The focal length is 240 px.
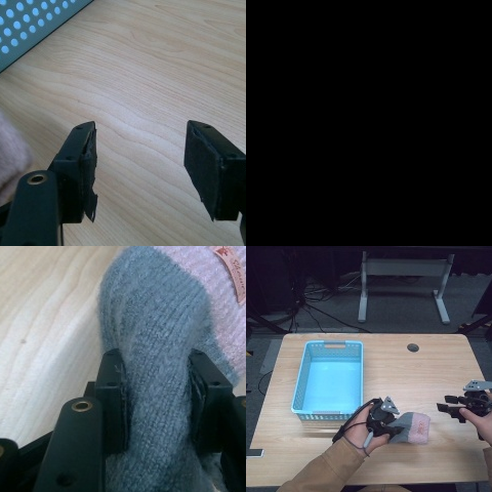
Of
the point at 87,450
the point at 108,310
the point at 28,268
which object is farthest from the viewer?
the point at 28,268

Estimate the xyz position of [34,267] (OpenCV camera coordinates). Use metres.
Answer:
(-0.082, -0.095, 0.232)

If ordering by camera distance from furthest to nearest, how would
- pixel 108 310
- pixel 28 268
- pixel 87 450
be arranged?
pixel 28 268 → pixel 108 310 → pixel 87 450

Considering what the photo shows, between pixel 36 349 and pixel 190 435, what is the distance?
151 millimetres

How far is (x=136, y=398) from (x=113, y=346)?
0.035 m

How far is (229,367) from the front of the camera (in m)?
0.109

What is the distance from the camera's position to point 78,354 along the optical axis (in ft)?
0.649

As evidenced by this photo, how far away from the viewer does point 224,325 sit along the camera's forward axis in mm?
107

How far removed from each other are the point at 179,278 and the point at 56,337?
0.435ft

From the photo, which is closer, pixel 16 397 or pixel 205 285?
pixel 205 285

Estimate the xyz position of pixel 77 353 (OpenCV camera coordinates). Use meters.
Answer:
(-0.037, -0.013, 0.198)

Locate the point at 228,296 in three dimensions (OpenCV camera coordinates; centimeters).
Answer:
(4.8, -3.3, 10.8)

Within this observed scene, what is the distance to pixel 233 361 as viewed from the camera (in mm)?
110

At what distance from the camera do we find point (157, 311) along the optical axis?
9.0 centimetres

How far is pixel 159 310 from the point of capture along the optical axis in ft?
0.296

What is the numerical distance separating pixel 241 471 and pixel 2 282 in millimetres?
236

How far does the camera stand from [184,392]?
8.6cm

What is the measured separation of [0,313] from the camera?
0.208m

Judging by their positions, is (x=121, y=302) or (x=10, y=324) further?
(x=10, y=324)

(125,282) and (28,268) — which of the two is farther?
(28,268)

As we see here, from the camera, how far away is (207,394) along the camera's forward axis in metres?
0.076

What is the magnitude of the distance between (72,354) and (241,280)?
132 millimetres
